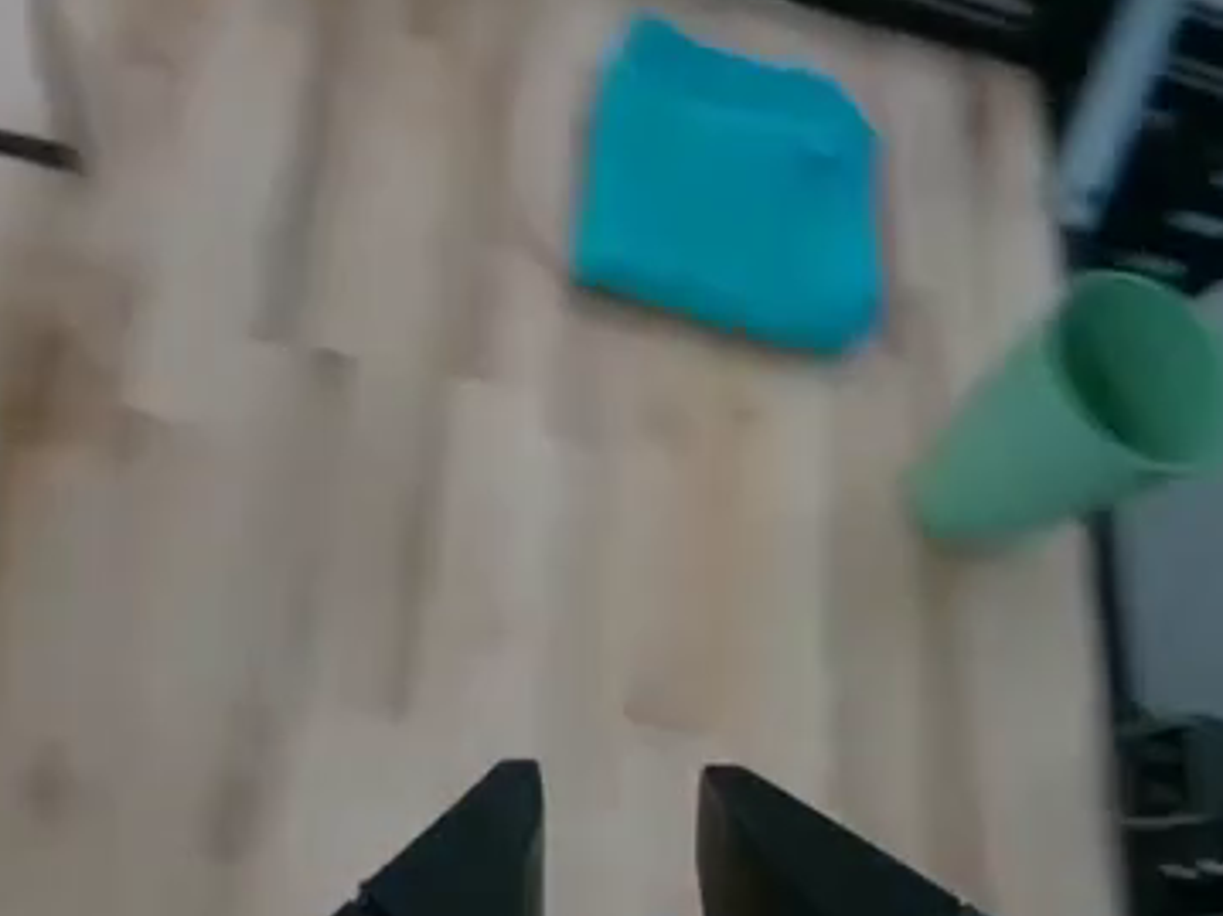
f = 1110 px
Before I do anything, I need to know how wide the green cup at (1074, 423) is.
approx. 8.3 cm

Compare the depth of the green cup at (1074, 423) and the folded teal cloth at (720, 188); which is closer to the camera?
the green cup

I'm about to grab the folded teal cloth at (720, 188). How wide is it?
approx. 16.3 cm

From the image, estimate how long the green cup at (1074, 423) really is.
approx. 14.2 cm

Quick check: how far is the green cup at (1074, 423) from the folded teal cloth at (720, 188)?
approx. 21.1 cm

